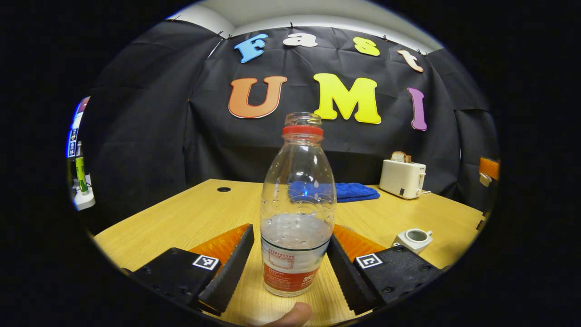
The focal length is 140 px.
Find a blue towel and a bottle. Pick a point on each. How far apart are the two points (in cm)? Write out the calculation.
Blue towel: at (352, 191), depth ≈ 45.9 cm
Bottle: at (299, 192), depth ≈ 9.3 cm
Gap across the image ≈ 22.5 cm
Depth gap = 45.9 - 9.3 = 36.6 cm
Total distance = sqrt(gap across the image^2 + depth gap^2) = sqrt(22.5^2 + 36.6^2) = 43.0 cm
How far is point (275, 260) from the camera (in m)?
0.10
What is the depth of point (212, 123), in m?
0.58
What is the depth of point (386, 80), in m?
0.53
